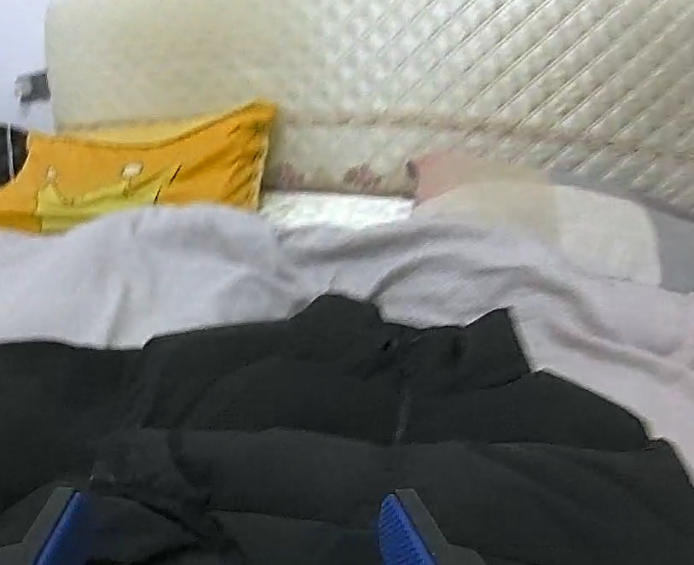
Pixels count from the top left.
**Taking the spot at pixel (143, 462) as the closer one, how much farther is the spot at pixel (164, 364), in cm? No need to be exact. Just the number.**
15

**Which of these two is further from the camera: the spot at pixel (273, 97), the spot at pixel (318, 488)?**
spot at pixel (273, 97)

**What's the camera depth reading for the spot at pixel (569, 204), in cm? No need to be exact. Just the number.**
79

**What's the camera's distance to the spot at pixel (553, 360), in cm? No need to be exact. Just the number.**
54

**So how far away from us is the spot at pixel (3, 122) in this picture, in cm? No need to be exact. Just the number.**
132

**Compute the norm of the vector from the spot at pixel (164, 364) to the spot at pixel (318, 488). (in cm) No need to be exact. Just the number.**
22

